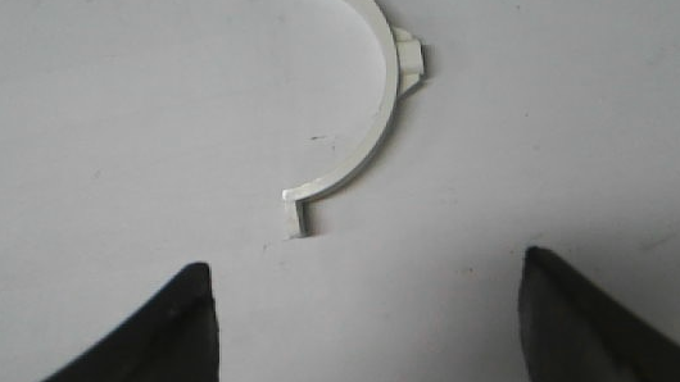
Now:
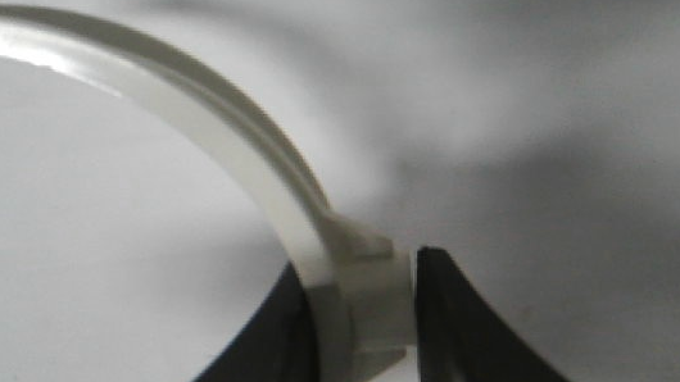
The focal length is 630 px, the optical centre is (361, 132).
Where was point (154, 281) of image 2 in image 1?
out of view
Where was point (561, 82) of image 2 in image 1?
[117, 59]
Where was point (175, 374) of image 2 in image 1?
out of view
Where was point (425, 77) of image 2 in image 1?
[58, 60]
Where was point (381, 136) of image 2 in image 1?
[36, 87]
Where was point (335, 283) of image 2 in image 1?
on the gripper
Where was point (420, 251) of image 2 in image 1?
on the gripper
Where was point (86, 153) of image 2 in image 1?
out of view
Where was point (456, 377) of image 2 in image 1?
on the gripper
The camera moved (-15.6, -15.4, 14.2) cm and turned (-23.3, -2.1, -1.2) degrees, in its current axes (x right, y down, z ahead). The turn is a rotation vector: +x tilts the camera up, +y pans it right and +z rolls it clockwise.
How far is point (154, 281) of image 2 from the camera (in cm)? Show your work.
In image 1: out of view, so can't triangulate
Depth by eye ≈ 16.3 cm
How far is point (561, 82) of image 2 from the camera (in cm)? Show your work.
In image 1: (117, 59)
Lens distortion: small
Without the rotation = (117, 59) rotated by (23.3, 2.1, 1.2) degrees = (115, -233)
Parallax in x = 115 − 561 = -446 px
Pixels from centre = 115 − 361 = -246 px
Depth = (focal length × move right − pixels from centre × move ahead) / parallax = (630 × (-15.6) − (-246) × 14.2) / (-446) = (-9828 − (-3493.2)) / (-446) = -6334.8 / (-446) = 14.2 cm
